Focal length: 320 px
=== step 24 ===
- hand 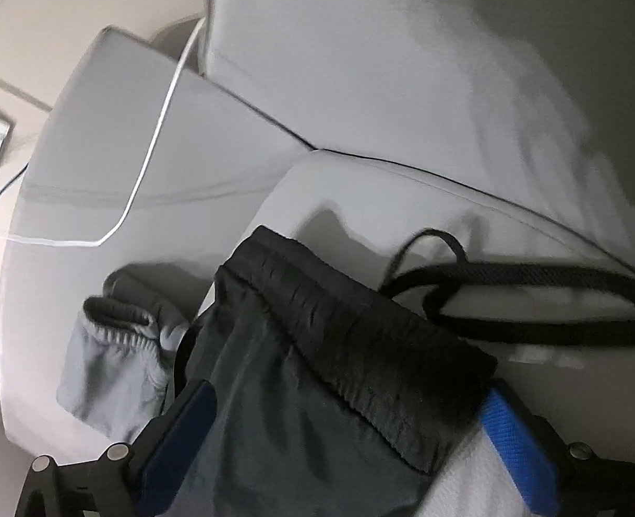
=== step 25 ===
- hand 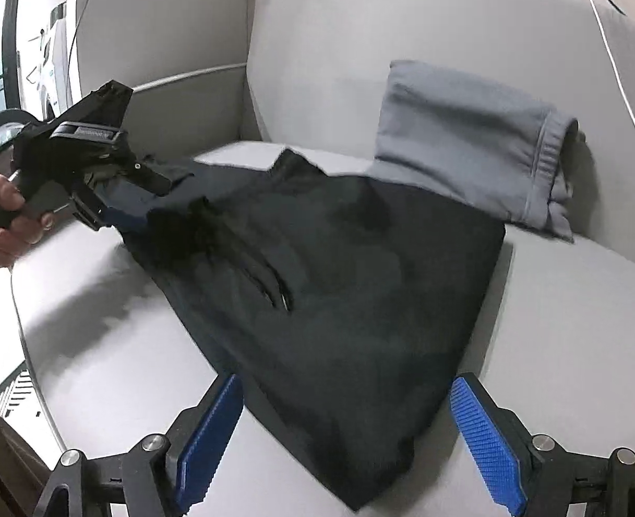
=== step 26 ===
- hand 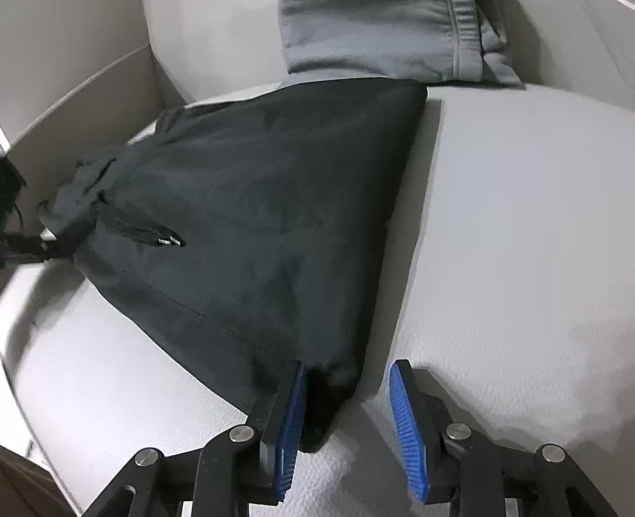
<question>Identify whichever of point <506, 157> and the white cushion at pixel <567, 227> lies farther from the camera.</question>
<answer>point <506, 157></answer>
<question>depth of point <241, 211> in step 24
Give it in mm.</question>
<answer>469 millimetres</answer>
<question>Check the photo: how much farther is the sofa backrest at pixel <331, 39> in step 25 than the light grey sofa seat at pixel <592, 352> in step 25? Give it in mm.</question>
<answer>332 millimetres</answer>
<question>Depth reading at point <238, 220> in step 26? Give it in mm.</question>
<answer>187 millimetres</answer>
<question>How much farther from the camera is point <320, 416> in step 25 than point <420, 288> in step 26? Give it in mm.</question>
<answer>25 millimetres</answer>
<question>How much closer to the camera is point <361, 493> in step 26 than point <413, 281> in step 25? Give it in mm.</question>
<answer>144 millimetres</answer>
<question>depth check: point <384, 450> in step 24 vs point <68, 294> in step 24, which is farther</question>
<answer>point <68, 294> in step 24</answer>
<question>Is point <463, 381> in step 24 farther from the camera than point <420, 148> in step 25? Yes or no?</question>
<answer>no</answer>
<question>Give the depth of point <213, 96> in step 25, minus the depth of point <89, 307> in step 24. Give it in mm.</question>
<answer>262 millimetres</answer>
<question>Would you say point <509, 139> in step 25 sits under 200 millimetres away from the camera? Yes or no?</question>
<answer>no</answer>
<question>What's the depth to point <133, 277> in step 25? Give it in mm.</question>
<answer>296 millimetres</answer>
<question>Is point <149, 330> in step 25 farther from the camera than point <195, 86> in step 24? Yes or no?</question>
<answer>no</answer>
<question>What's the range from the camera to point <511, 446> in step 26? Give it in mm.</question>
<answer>88 millimetres</answer>
